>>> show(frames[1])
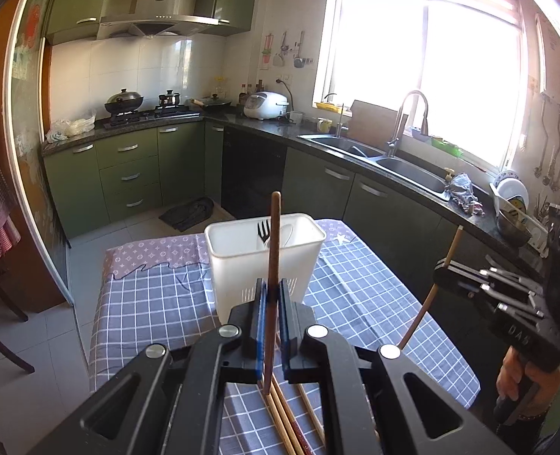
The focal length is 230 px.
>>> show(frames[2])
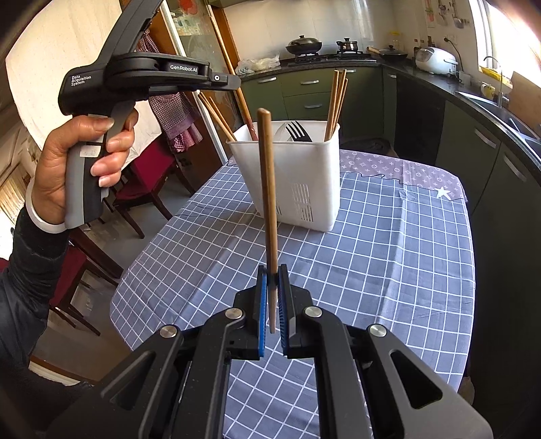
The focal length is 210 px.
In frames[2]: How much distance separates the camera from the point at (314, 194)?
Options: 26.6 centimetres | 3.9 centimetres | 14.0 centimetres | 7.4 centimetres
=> 26.6 centimetres
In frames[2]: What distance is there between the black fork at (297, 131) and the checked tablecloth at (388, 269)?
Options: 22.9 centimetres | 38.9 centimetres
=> 22.9 centimetres
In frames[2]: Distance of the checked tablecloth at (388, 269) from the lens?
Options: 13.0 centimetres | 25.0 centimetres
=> 25.0 centimetres
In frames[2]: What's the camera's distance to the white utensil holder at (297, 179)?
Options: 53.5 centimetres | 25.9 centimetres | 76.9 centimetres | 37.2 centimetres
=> 25.9 centimetres
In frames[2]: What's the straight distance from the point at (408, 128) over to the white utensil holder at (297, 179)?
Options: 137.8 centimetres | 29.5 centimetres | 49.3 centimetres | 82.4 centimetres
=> 137.8 centimetres
